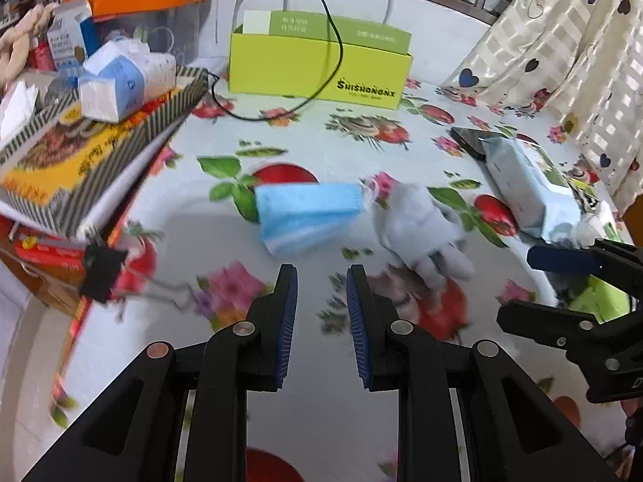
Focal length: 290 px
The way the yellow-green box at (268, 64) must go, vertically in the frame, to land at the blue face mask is down.
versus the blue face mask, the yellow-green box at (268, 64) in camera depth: farther
